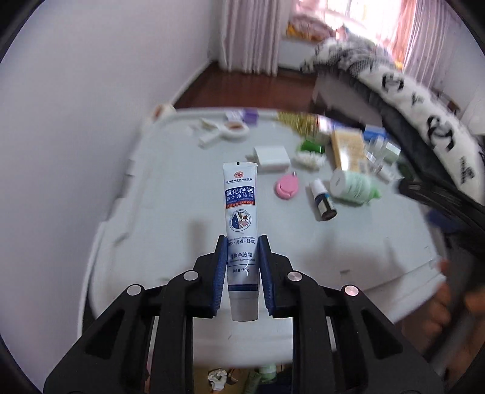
Someone directly behind the camera, looking where it looks, wants to face the lid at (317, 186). Should they turn right or left? Right
If the arm slides the lid to the right in the image, does that move it away from or toward the white-and-blue cream tube? Away from
